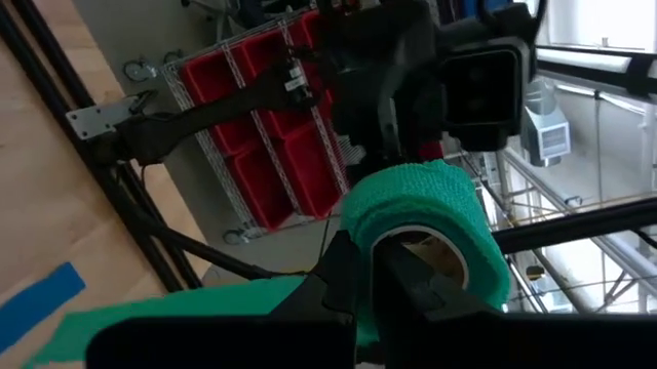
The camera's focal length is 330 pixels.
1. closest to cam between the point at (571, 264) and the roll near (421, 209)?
Should be the roll near (421, 209).
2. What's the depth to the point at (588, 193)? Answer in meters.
It's roughly 3.31 m from the lens.
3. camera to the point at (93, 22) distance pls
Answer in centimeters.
163 cm or so.
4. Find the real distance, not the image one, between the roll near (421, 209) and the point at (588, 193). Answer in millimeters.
My estimate is 4121 mm.
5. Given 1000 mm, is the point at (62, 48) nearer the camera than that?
yes
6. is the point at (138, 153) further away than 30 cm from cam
yes
